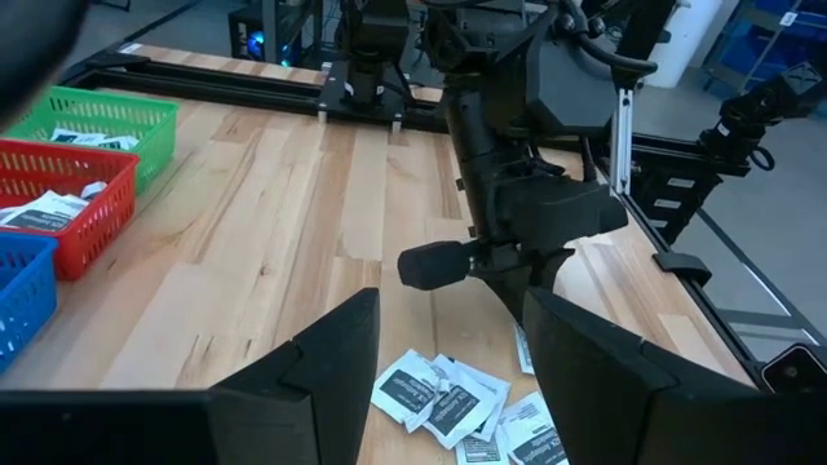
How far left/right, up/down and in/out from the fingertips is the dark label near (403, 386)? 0.8 in to the left / 5.7 in down / 5.7 in forward
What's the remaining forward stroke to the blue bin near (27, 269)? 5.2 in
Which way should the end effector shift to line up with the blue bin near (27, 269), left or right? left
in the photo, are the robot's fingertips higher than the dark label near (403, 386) yes
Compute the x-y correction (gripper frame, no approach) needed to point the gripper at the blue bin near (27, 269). 9.7 in to the left / 2.0 in down
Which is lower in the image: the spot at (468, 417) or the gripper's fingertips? the spot at (468, 417)
